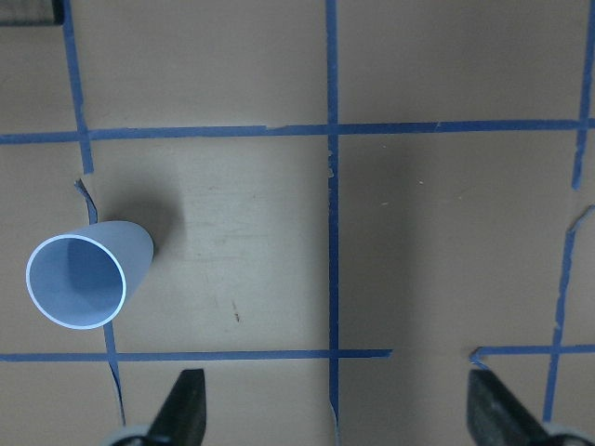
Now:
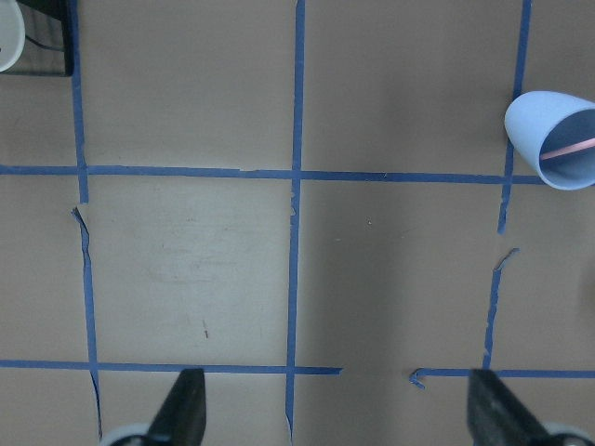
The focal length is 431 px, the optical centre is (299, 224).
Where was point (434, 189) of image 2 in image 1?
[497, 138]
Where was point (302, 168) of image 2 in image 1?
[339, 121]
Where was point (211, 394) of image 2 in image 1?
[245, 383]
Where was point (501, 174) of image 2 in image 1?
[575, 117]
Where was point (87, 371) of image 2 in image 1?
[106, 362]
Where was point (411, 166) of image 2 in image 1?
[469, 112]
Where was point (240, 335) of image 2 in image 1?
[274, 318]
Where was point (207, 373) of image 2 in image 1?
[240, 361]
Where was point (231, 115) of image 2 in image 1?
[253, 61]
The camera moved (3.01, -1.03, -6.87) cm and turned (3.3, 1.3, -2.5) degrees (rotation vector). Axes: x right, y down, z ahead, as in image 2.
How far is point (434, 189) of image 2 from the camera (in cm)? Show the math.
Same point in image 1: (497, 138)
Lens distortion: small
Without the rotation = (497, 138) rotated by (-3.3, -1.3, 2.5) degrees = (486, 173)
Shift in x = 486 − 434 = 52 px
Pixels from centre = 486 − 299 = 187 px
Depth = (focal length × move right − pixels from centre × move ahead) / shift = (431 × 3.01 − 187 × (-6.87)) / 52 = (1297.31 − (-1284.69)) / 52 = 2582 / 52 = 49.7 cm
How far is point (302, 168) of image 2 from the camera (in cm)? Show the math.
Same point in image 1: (339, 121)
Lens distortion: small
Without the rotation = (339, 121) rotated by (-3.3, -1.3, 2.5) degrees = (333, 149)
Shift in x = 333 − 302 = 31 px
Pixels from centre = 333 − 299 = 34 px
Depth = (focal length × move right − pixels from centre × move ahead) / shift = (431 × 3.01 − 34 × (-6.87)) / 31 = (1297.31 − (-233.58)) / 31 = 1530.89 / 31 = 49.4 cm
